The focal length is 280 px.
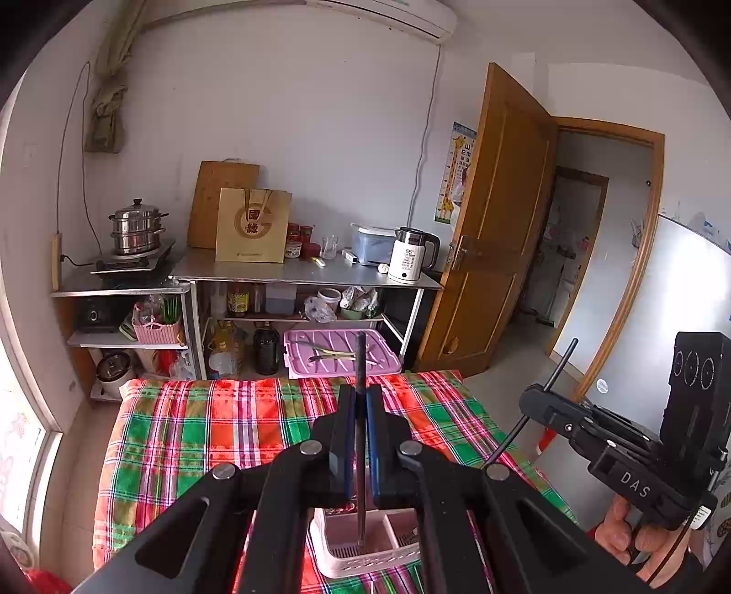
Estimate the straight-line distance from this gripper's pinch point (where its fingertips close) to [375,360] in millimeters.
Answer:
1250

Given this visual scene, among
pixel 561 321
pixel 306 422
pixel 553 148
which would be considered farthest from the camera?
pixel 561 321

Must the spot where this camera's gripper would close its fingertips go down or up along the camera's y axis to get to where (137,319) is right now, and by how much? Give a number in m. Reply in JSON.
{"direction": "up", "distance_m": 0.038}

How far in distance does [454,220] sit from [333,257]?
0.875 m

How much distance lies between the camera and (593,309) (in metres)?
2.073

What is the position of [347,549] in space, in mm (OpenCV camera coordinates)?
(-19, 287, 263)

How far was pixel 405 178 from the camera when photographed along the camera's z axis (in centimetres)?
148.1

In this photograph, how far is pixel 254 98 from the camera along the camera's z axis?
0.994 m

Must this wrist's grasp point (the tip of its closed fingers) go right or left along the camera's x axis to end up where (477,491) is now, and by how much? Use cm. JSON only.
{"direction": "right", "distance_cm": 3.2}

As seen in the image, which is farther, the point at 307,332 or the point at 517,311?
the point at 517,311

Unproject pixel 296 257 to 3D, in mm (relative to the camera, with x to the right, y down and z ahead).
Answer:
(-323, -304, 1321)

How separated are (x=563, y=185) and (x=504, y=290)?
7.354ft

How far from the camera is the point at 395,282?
48.68 inches

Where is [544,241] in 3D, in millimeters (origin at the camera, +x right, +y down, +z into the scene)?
(2305, -1000, 2915)

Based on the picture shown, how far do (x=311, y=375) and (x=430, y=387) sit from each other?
2.195 feet

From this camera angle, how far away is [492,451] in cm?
48.3

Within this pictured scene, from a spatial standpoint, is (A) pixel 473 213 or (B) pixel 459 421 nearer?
(B) pixel 459 421

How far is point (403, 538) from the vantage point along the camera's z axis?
30.3 centimetres

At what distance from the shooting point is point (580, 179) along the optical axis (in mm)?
2080

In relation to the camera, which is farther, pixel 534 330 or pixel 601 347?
pixel 534 330

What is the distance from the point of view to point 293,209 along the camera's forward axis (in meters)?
1.359

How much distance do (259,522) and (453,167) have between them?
6.216 ft

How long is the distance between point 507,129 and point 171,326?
5.961 feet

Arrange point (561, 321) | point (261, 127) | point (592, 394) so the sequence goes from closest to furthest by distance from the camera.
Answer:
1. point (592, 394)
2. point (261, 127)
3. point (561, 321)

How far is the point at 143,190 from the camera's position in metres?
0.985

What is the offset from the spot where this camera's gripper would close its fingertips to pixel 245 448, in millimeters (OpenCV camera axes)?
(-193, 177, 270)

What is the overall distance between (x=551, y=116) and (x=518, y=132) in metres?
0.487
